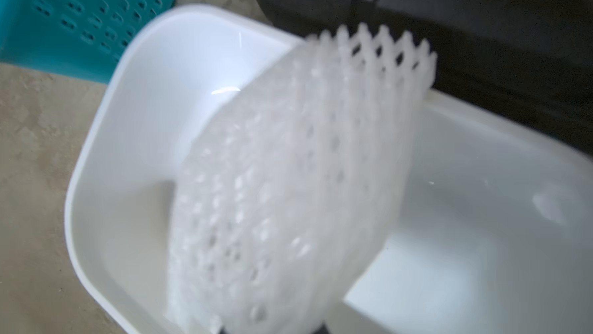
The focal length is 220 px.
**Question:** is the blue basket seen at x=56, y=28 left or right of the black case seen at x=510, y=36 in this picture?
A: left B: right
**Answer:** A: left

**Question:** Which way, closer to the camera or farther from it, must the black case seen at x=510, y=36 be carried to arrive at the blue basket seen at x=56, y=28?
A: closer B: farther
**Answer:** B: farther

